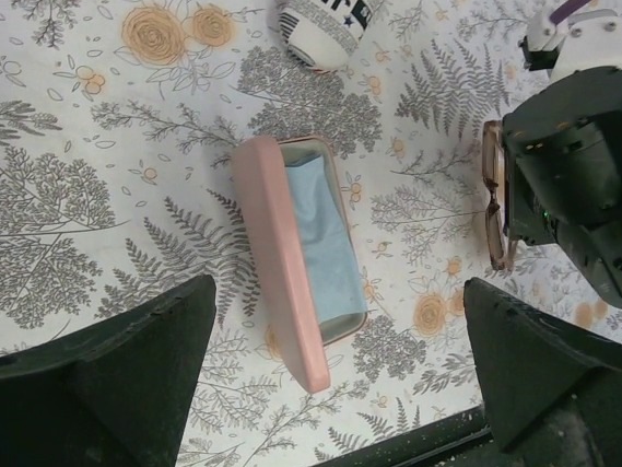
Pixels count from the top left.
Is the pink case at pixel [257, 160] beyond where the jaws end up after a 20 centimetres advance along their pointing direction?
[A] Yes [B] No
B
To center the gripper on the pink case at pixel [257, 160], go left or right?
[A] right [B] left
B
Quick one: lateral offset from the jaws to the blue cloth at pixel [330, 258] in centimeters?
Left 0.8 centimetres
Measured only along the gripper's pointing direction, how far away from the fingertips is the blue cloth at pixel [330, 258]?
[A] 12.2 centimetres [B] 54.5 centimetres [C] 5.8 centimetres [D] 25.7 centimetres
A
